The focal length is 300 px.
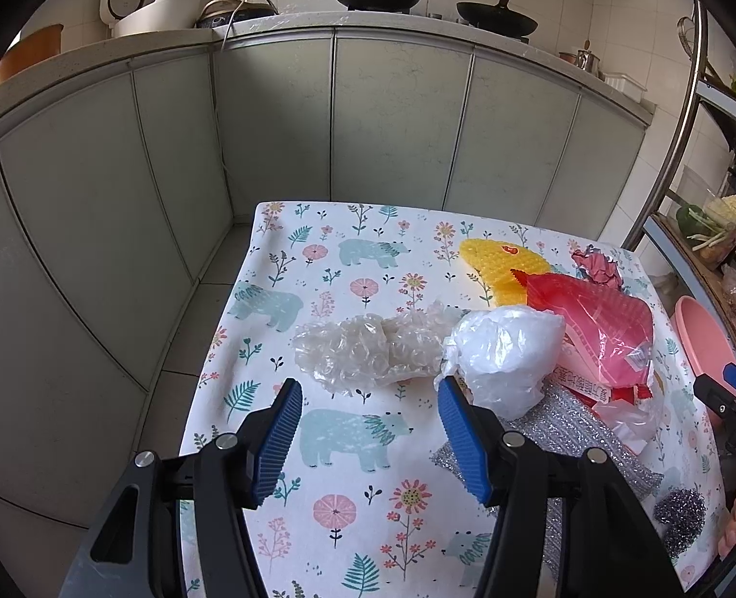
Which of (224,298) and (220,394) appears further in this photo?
(224,298)

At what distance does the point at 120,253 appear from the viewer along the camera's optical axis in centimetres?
45.2

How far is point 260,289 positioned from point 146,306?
56.0cm

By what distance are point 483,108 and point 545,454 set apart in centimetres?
96.6

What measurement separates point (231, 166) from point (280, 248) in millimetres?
837

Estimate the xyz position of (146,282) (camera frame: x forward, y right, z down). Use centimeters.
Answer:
(56.5, -52.5, -4.4)

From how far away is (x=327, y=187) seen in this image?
3.166 ft

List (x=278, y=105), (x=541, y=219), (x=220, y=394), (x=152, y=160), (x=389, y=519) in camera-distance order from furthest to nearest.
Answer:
1. (x=541, y=219)
2. (x=278, y=105)
3. (x=152, y=160)
4. (x=220, y=394)
5. (x=389, y=519)

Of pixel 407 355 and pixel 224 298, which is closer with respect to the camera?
pixel 407 355

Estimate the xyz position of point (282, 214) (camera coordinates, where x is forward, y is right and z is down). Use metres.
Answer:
(0.292, -0.088, -0.087)

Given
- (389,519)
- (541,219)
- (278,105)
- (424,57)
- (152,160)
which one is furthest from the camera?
(541,219)

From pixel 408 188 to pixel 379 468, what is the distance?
0.952 metres

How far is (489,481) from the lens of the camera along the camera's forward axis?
0.062 metres

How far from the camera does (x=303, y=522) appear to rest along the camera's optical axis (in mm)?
122

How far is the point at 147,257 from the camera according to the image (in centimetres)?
55.8

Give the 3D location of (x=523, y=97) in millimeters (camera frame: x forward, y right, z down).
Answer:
(678, 480, -632)

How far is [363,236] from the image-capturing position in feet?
0.934

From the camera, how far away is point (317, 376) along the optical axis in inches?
6.23

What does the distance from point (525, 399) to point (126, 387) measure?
2.382 ft

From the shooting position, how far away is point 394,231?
29.0 cm

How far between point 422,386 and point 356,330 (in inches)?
2.51

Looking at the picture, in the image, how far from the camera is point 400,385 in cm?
18.6

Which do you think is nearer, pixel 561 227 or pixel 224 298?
pixel 224 298
